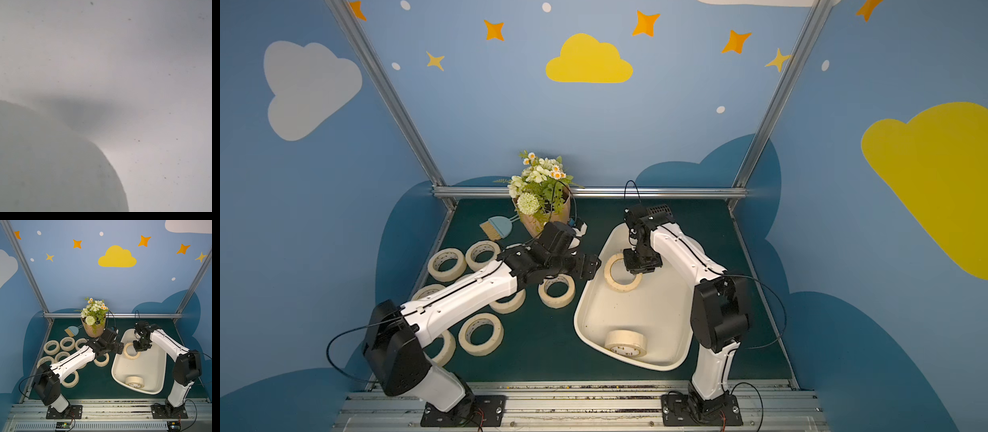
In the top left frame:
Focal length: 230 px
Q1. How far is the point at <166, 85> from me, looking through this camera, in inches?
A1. 6.8 in.

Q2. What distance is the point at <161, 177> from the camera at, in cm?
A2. 18.9 cm.

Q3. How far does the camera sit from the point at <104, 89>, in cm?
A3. 17.4 cm.

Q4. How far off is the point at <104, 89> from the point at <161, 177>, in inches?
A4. 3.3 in.

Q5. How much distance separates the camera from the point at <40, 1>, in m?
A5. 0.161 m.

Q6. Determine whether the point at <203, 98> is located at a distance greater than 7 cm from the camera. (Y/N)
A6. Y.

